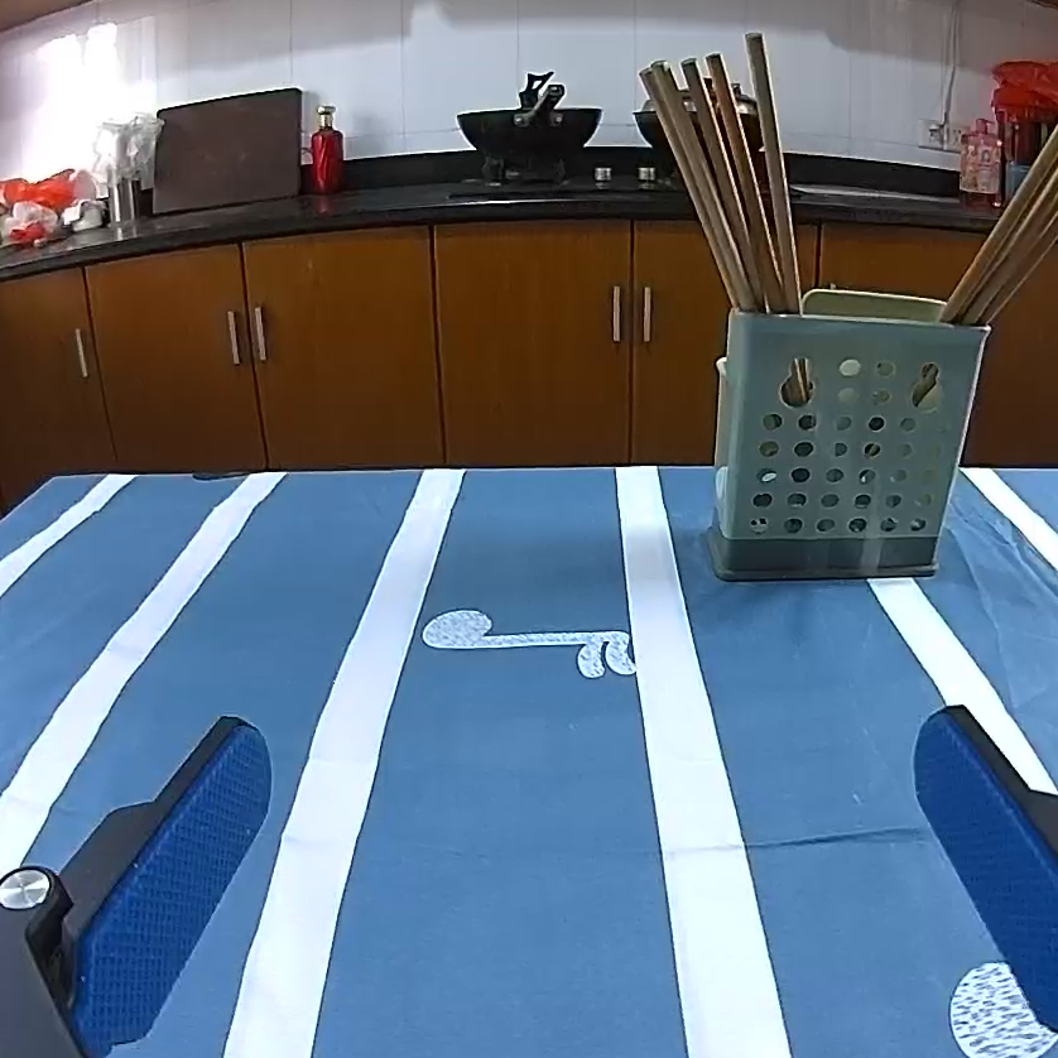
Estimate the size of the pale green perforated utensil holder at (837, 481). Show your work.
Actual span ≈ 15.3 cm
Opposite edges: (837, 578), (858, 292)
Span in the image = sqrt((858 - 837)^2 + (578 - 292)^2) = 287 px
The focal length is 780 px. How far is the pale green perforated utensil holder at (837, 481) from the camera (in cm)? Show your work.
Distance from the camera = focal length * actual span / span in the image = 780 * 15.3 / 287 = 41.6 cm
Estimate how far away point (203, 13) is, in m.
1.56
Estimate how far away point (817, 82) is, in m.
1.80
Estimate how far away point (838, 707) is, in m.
0.30
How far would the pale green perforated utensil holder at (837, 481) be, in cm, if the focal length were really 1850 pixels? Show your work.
Distance from the camera = focal length * actual span / span in the image = 1850 * 15.3 / 287 = 98.6 cm
